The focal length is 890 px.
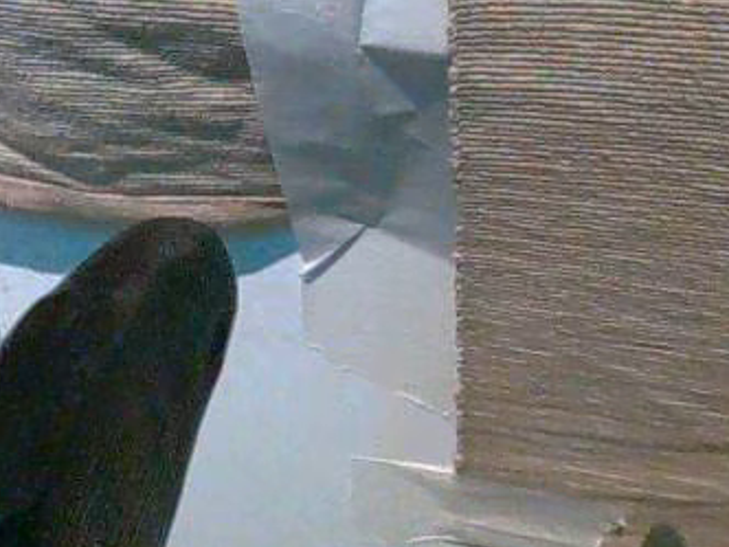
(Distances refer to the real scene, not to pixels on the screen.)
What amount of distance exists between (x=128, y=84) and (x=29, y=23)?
20 mm

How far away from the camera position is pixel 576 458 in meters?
0.22

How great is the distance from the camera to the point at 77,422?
0.07m

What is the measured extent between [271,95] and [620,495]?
0.13 metres

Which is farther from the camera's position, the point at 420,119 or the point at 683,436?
the point at 683,436

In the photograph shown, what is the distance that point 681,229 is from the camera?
0.517ft

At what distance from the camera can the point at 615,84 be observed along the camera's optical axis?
14.2 cm

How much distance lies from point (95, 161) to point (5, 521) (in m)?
0.13

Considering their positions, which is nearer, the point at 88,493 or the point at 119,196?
the point at 88,493

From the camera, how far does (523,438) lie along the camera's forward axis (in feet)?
0.71

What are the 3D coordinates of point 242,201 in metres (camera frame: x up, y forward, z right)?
(0.015, 0.184, -0.025)

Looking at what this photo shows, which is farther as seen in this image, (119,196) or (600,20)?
(119,196)

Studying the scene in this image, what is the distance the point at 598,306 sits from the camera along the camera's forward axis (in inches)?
6.97

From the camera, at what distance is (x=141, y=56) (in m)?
0.16

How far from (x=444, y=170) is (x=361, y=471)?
12.0 centimetres

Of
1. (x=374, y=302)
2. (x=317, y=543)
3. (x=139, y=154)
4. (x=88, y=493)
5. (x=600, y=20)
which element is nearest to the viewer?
(x=88, y=493)

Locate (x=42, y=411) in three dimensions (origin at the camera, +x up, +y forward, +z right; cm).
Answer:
(-1.0, 6.8, -2.3)

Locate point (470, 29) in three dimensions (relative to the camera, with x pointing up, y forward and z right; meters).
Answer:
(0.040, 0.143, 0.018)

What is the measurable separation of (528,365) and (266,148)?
0.245ft

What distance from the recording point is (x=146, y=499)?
0.08m

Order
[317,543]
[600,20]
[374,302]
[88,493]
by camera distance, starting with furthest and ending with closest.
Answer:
[317,543]
[374,302]
[600,20]
[88,493]

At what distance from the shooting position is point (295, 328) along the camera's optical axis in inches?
8.90

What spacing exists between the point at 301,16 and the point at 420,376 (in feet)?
0.35
